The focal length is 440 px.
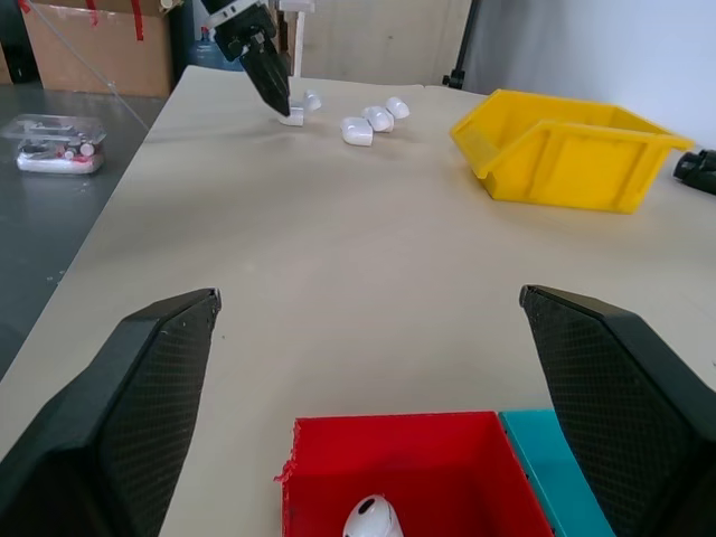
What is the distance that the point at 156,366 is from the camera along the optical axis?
0.070m

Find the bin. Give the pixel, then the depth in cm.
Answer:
(571, 151), 40.1 cm

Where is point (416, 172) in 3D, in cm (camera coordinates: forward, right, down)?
(46.2, 6.8, -9.9)

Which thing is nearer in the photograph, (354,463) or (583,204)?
(354,463)

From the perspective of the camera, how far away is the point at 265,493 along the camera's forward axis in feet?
0.535

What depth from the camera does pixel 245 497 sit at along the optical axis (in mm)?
161

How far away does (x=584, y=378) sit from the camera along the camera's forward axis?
3.06 inches

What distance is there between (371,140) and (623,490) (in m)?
0.466

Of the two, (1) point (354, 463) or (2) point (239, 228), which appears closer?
(1) point (354, 463)

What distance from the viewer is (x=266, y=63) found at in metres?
0.464

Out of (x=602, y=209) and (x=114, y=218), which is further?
(x=602, y=209)

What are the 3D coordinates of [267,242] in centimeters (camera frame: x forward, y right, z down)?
(31.1, -5.9, -1.7)

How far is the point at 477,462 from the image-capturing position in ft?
0.576

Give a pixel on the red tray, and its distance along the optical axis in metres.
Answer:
[392, 470], 0.176 metres

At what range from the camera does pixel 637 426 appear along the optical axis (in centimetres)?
6.5

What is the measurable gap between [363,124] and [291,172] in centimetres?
13.4

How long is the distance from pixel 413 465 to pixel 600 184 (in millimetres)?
364

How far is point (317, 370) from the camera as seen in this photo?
21.9 cm

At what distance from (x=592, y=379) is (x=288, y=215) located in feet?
0.964
